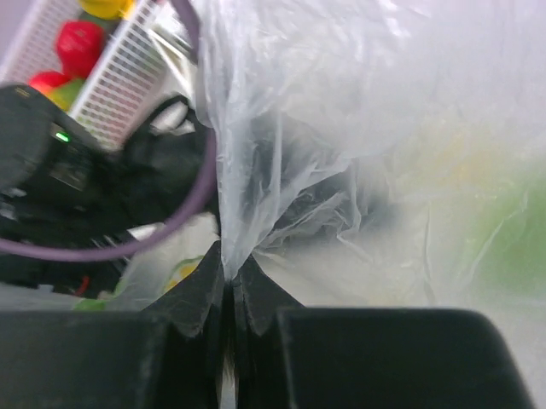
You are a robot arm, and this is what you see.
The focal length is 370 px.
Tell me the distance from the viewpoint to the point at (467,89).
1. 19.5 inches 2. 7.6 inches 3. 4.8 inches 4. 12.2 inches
4
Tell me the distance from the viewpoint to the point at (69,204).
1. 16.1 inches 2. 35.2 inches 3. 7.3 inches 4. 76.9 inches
3
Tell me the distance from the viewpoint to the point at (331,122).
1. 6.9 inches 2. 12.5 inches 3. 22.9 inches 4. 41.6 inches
2
